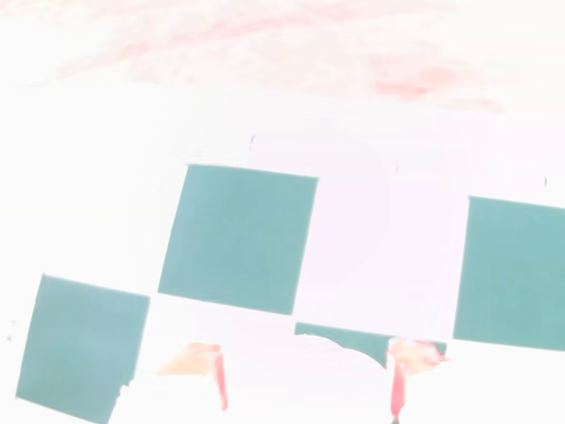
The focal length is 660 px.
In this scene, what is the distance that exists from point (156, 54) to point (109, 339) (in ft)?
0.292

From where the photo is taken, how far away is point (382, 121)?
0.570 ft

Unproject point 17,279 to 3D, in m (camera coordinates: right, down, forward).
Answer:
(-0.079, 0.019, 0.178)

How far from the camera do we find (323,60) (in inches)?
7.26

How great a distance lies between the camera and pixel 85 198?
18.3 centimetres

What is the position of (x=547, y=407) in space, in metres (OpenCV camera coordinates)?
(0.062, 0.046, 0.138)

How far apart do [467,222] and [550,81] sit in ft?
0.164

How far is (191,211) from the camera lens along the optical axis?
0.573 feet

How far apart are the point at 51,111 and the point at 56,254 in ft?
0.164

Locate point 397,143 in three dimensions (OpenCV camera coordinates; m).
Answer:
(0.030, -0.018, 0.170)

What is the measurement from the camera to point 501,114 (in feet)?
0.551

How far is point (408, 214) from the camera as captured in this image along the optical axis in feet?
0.533

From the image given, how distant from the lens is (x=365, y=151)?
0.562 feet

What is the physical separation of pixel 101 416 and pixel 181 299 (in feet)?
0.127

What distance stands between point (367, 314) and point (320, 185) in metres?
0.036

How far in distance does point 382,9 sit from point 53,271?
123 millimetres

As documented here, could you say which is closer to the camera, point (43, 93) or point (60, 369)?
point (60, 369)

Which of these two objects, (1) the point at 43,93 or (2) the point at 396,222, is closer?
(2) the point at 396,222

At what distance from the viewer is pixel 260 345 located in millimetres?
158

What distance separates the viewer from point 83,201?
18.2 cm

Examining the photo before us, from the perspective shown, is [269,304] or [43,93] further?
[43,93]
